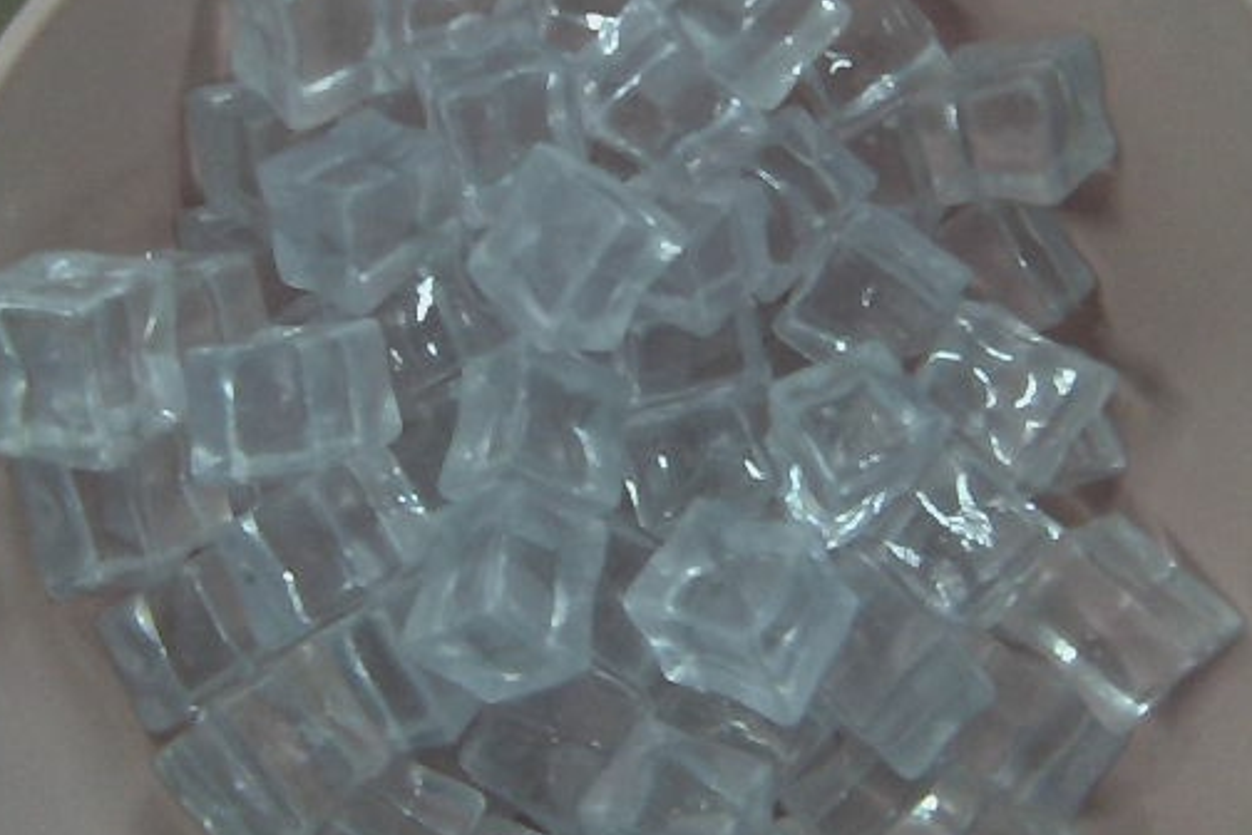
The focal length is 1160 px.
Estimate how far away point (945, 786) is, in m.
0.195
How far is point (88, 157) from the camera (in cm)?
17.8
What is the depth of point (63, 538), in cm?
17.9
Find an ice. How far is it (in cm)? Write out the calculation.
Location: (741, 605)
Edge pixels: (647, 569), (839, 644)
Apparent span = √((839 − 647)² + (644 − 569)²) = 206 px
True span ≈ 3.3 cm
Distance = focal length × true span / apparent span = 1160 × 3.3 / 206 = 18.6 cm
